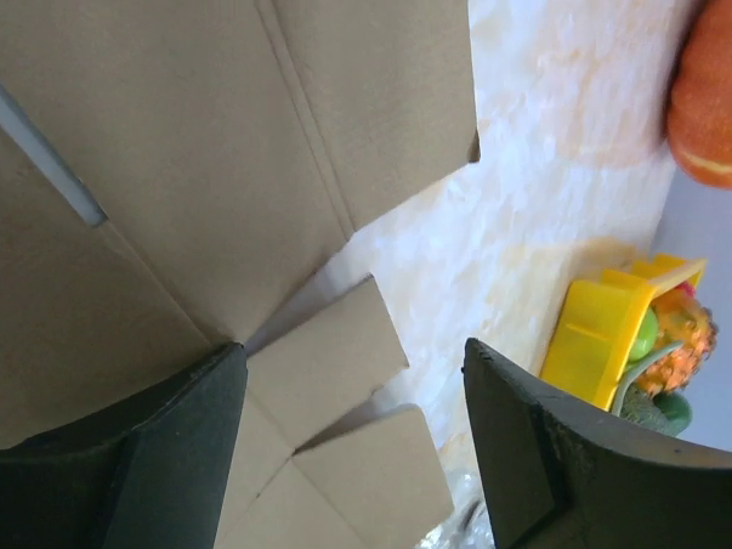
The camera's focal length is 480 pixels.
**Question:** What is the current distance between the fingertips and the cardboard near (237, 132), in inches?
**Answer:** 2.9 in

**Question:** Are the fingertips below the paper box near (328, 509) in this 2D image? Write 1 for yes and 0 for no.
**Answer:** 0

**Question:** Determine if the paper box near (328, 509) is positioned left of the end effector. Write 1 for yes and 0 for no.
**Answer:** 1

